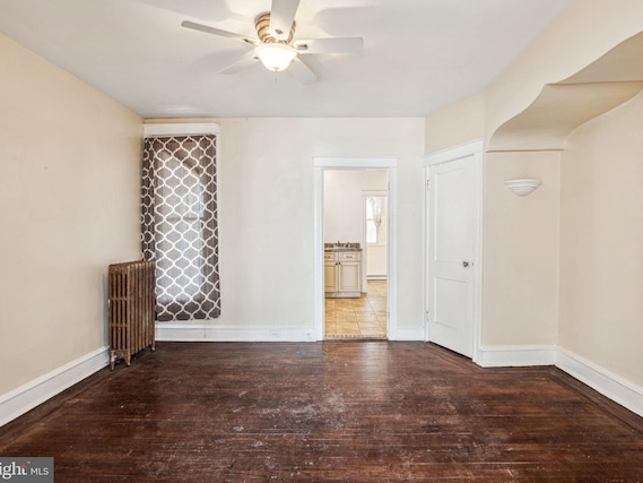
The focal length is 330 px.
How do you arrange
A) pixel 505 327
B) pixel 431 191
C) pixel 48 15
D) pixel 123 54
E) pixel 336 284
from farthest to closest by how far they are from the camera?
1. pixel 336 284
2. pixel 431 191
3. pixel 505 327
4. pixel 123 54
5. pixel 48 15

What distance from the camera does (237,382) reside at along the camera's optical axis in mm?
2882

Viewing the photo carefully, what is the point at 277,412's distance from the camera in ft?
7.81

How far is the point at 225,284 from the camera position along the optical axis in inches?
156

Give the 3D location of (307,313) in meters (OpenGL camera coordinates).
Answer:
(-0.16, -0.87, -3.96)

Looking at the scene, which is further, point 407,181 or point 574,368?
point 407,181

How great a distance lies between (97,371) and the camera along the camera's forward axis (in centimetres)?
317

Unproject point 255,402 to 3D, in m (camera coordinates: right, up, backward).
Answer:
(-0.50, -1.23, -2.54)

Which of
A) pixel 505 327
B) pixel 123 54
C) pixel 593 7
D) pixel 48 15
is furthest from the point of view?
pixel 505 327

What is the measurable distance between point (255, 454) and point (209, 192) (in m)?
2.79

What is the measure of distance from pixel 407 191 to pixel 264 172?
5.61 ft

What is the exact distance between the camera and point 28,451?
204 centimetres

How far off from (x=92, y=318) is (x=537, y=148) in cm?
444

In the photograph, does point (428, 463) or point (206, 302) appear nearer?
point (428, 463)

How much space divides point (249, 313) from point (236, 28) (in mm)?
2912

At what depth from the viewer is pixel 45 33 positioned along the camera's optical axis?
7.56 feet

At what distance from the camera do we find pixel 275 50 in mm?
1956

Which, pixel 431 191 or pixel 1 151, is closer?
pixel 1 151

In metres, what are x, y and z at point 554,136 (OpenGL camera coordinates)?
(2.09, 0.94, -2.83)

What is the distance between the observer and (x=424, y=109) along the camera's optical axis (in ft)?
11.5

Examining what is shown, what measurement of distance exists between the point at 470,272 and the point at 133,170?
3.83 metres

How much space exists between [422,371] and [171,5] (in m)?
3.34

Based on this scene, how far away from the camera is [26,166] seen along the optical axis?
2513 mm
